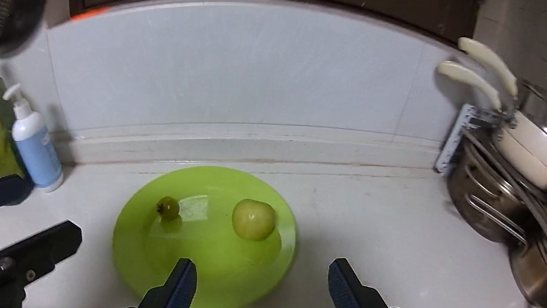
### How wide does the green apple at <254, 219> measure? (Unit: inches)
~2.0 in

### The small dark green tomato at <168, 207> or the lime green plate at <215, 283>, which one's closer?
the lime green plate

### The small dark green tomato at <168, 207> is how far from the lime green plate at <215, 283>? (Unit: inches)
~4.4 in

